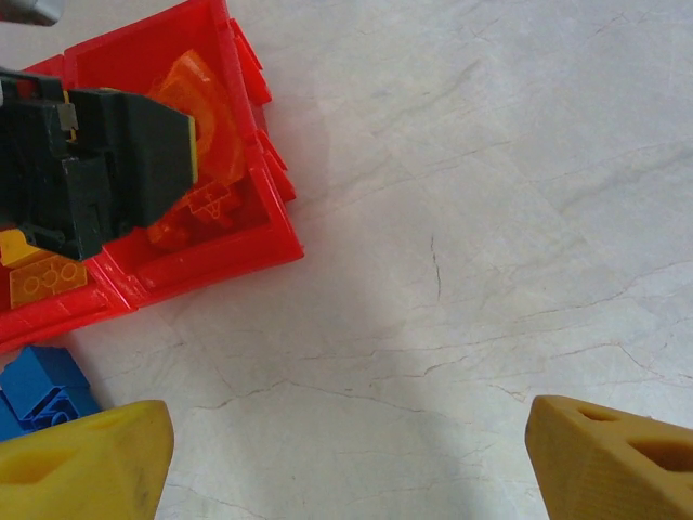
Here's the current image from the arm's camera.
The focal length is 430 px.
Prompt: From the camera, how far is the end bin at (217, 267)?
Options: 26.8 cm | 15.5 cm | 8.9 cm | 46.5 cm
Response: 26.8 cm

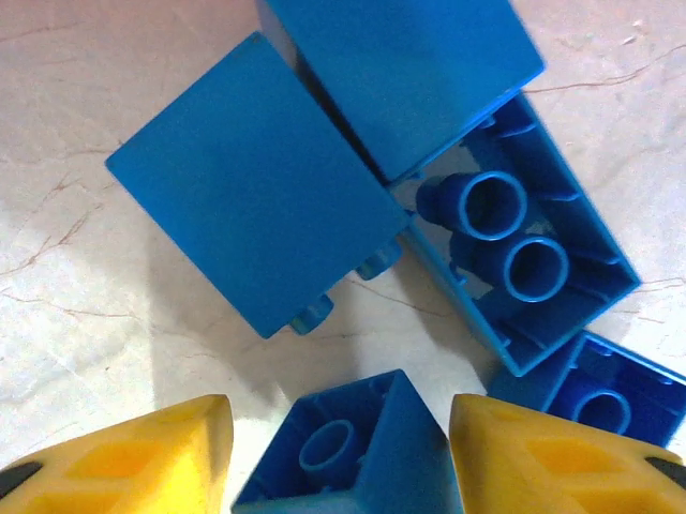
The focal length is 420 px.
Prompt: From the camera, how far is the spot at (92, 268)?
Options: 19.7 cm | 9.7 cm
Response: 9.7 cm

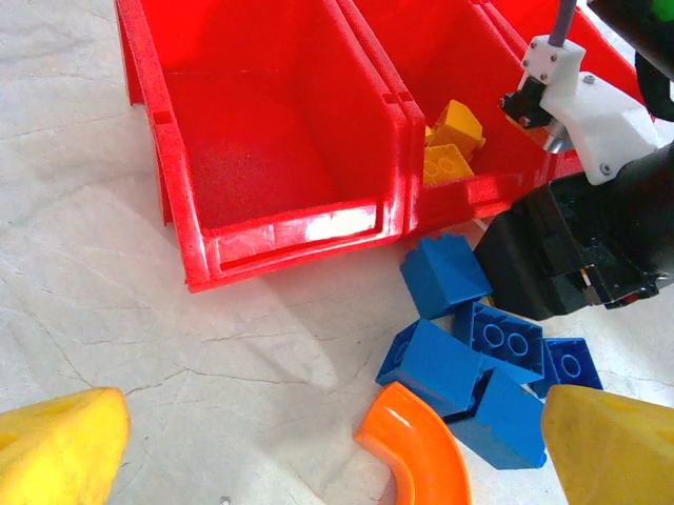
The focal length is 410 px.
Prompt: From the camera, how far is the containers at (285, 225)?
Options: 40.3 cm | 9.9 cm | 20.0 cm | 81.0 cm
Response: 20.0 cm

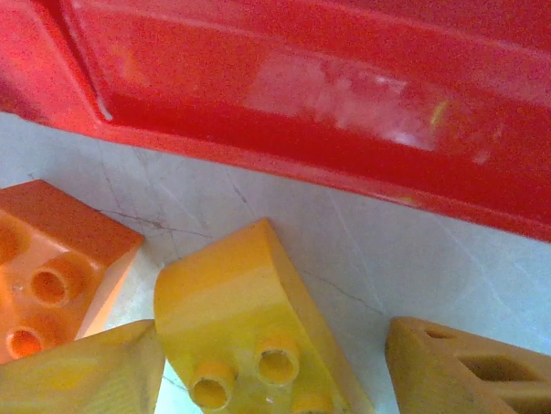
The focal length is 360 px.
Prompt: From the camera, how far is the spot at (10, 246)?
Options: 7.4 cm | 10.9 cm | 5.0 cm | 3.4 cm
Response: 7.4 cm

